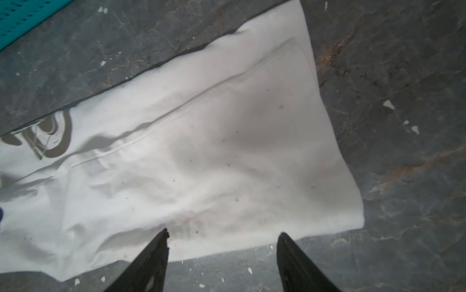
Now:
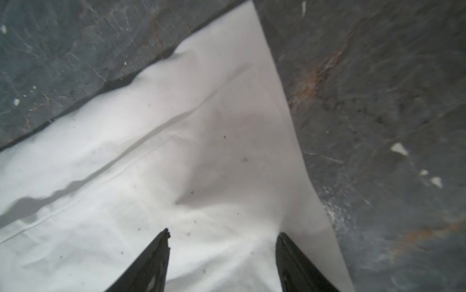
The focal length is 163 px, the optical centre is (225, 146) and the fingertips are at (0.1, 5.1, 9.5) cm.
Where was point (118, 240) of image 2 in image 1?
[172, 170]
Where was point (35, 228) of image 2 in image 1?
[107, 156]
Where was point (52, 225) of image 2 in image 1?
[120, 156]
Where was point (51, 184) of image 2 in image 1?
[123, 125]
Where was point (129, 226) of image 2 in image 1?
[182, 158]
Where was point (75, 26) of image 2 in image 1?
[160, 11]
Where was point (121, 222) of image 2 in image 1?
[177, 155]
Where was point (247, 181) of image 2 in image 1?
[280, 125]
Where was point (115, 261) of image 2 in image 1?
[168, 187]
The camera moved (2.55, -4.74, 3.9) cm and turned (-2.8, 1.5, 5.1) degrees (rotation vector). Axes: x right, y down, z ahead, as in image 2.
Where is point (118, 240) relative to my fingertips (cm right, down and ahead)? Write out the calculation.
Match in image 1: (172, 170)
Lens distortion: small
With the camera's turn undone = (172, 170) rotated by (2.8, -1.5, -5.1) degrees = (170, 167)
Parallax in y = 167 - 240 = -73 px
Pixels from centre = 167 - 146 = 21 px
Depth = (focal length * move down - pixels from centre * move ahead) / parallax = (163 * (-4.74) - 21 * 3.9) / (-73) = (-772.62 - 81.9) / (-73) = -854.52 / (-73) = 11.7 cm
Right of the camera: about -7.7 cm
Down from the camera: about 6.3 cm
From the fingertips = (right, down, depth) - fingertips = (-7.7, 6.3, 11.7) - (0.1, 5.1, 9.5) = (-7.8, 1.2, 2.2) cm
Between the fingers? no
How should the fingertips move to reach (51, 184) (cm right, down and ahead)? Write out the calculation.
Match in image 1: (123, 125)
Lens distortion: small
With the camera's turn undone = (123, 125) rotated by (2.8, -1.5, -5.1) degrees = (114, 126)
Parallax in x = 114 - 51 = 63 px
Pixels from centre = 114 - 225 = -111 px
Depth = (focal length * move right - pixels from centre * move ahead) / parallax = (163 * 2.55 - (-111) * 3.9) / 63 = (415.65 - (-432.9)) / 63 = 848.55 / 63 = 13.5 cm
Right of the camera: about -14.4 cm
Down from the camera: about 2.9 cm
From the fingertips = (right, down, depth) - fingertips = (-14.4, 2.9, 13.5) - (0.1, 5.1, 9.5) = (-14.5, -2.2, 4.0) cm
Between the fingers? no
